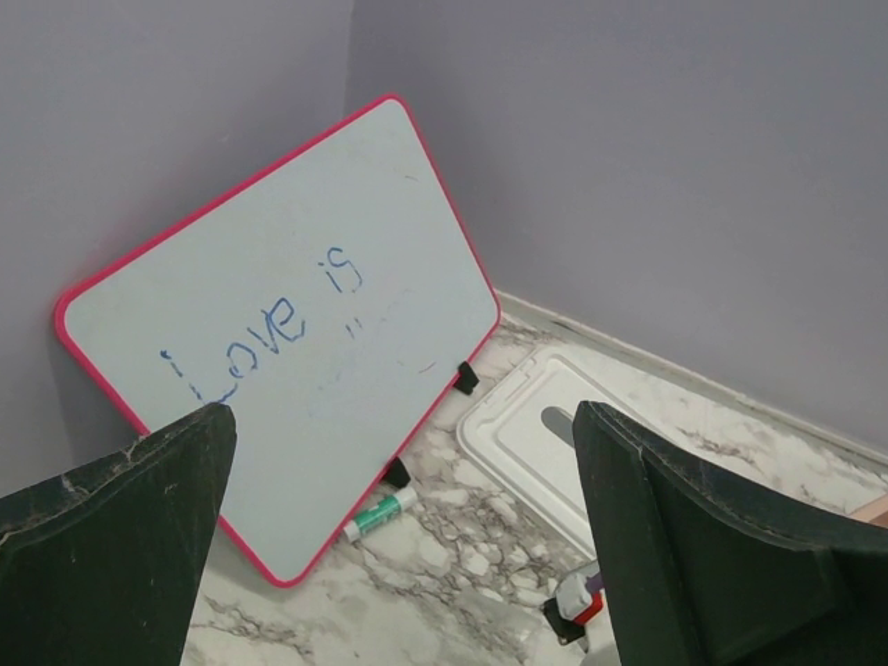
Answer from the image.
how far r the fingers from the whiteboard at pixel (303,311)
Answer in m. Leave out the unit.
0.404
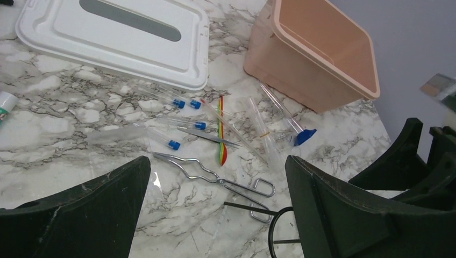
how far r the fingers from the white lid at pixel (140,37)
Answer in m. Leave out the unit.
0.352
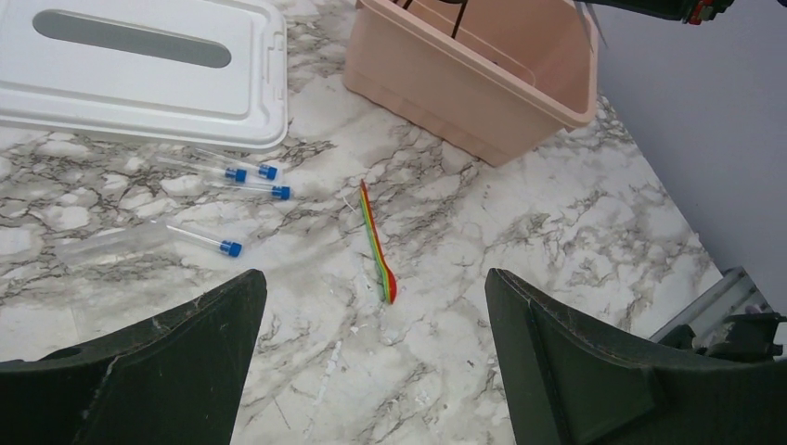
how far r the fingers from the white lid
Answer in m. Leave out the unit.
0.391
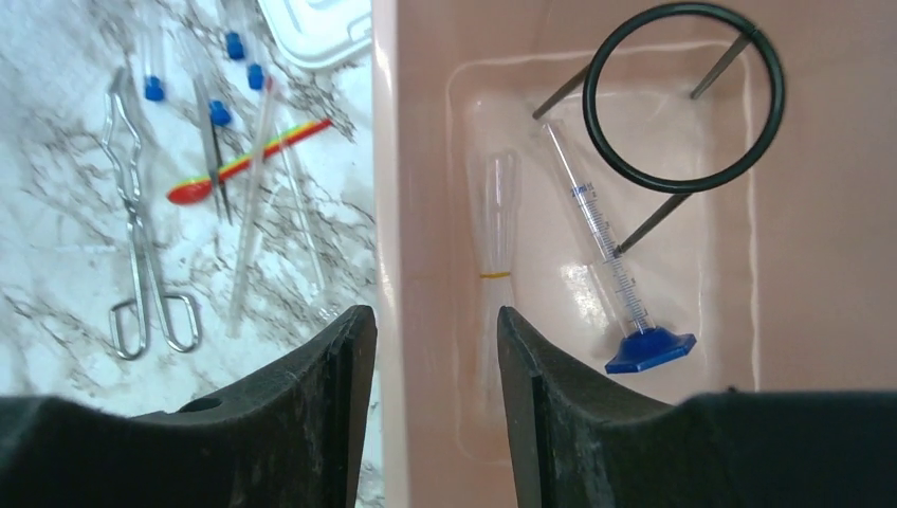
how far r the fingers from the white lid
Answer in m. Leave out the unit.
0.281
